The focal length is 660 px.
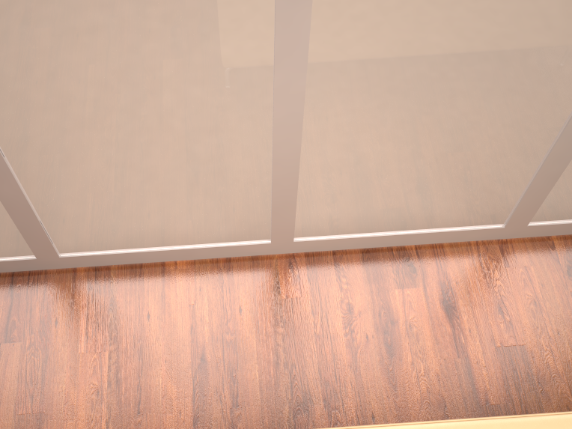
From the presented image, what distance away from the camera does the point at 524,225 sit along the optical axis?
9.69ft

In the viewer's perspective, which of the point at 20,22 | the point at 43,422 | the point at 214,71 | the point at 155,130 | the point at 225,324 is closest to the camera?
the point at 20,22

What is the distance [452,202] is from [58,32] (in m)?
1.66

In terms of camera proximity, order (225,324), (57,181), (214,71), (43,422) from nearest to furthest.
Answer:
(214,71), (57,181), (43,422), (225,324)

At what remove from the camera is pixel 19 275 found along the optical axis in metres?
2.89

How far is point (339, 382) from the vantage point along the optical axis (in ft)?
8.75

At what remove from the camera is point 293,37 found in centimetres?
193

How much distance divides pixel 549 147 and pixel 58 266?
6.73 feet

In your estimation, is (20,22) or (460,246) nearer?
(20,22)

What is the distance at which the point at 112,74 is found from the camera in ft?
6.49

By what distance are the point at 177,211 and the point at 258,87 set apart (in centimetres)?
73

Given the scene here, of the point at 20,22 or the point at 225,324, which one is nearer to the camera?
the point at 20,22

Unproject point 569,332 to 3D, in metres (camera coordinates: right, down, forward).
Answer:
(1.19, 0.50, 2.82)

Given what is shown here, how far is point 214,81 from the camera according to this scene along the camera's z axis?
205cm

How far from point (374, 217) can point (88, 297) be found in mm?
1285

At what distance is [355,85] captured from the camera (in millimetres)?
2127

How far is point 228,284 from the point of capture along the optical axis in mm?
2899

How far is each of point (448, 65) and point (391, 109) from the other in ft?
0.76

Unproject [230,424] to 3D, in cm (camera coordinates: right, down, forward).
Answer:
(-22, 83, 256)

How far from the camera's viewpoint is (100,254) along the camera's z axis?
2.82 m

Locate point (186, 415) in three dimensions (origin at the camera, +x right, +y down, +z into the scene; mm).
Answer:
(-400, 806, 2570)

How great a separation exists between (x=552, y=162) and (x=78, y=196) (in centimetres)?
178
